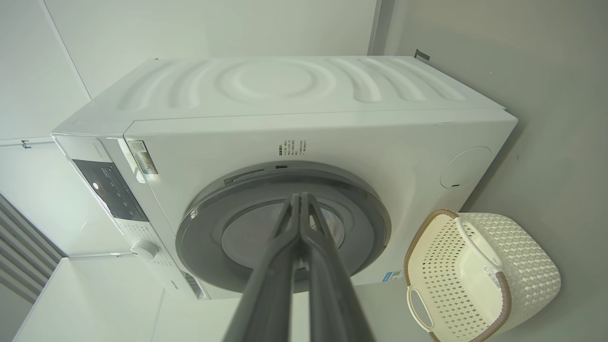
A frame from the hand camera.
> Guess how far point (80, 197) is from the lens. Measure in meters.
Point (80, 197) sits about 1.208 m away.
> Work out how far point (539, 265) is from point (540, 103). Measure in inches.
My estimate is 11.5 in.
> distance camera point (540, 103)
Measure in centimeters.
I'd say 41.2 cm.
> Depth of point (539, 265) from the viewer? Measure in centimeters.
That's 38.6 cm.
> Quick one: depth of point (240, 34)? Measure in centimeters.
81.6 cm from the camera.
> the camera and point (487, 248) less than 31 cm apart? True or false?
False
